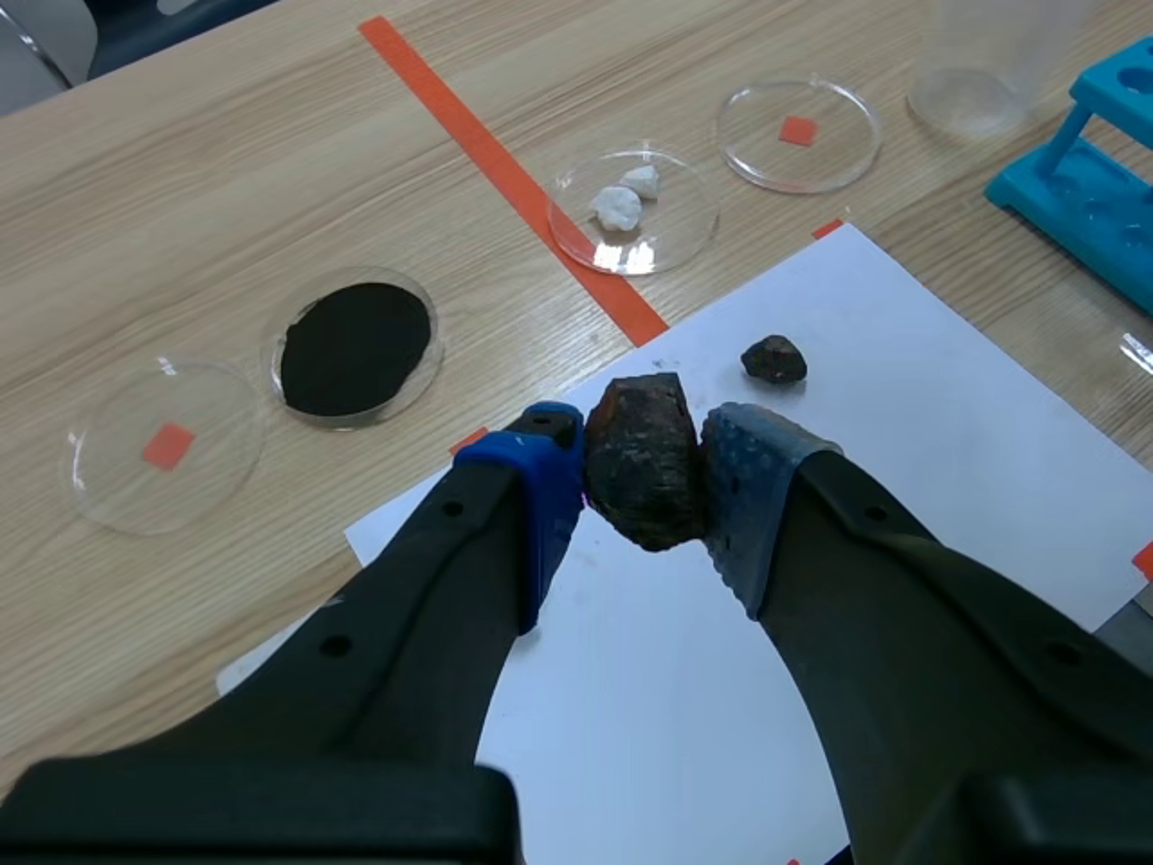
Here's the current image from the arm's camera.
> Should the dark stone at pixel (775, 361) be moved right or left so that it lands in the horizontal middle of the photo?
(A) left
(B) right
(A) left
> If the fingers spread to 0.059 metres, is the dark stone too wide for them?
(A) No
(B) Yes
(A) No
